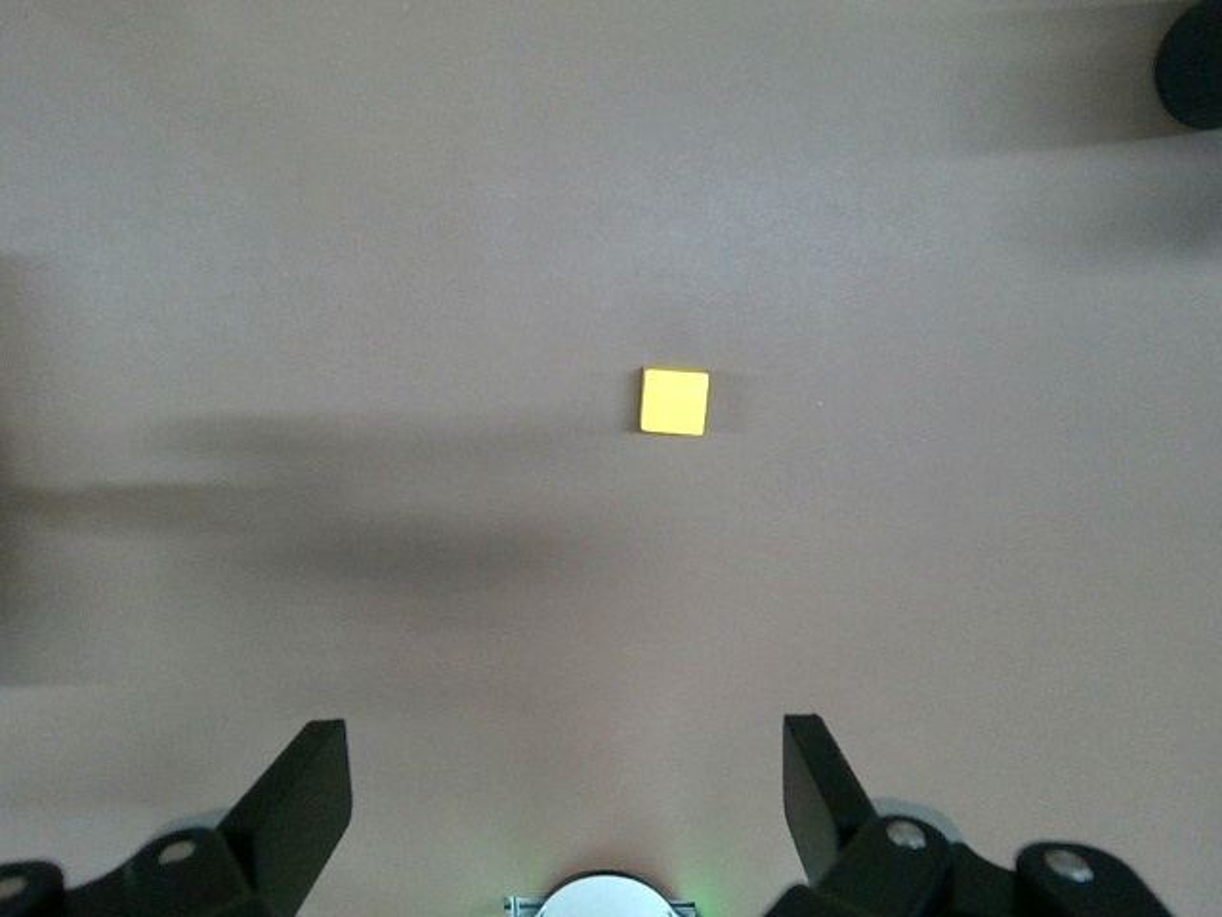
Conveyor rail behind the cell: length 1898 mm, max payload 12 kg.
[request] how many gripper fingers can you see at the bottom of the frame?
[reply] Two fingers
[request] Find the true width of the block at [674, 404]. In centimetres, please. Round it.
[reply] Edge to edge, the block at [674, 404] spans 6 cm.
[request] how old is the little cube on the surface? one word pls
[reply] Unknown
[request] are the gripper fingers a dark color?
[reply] Yes, the gripper fingers are black.
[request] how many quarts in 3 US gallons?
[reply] 12 quarts
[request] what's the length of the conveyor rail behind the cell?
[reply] The conveyor rail is 1898 mm long.
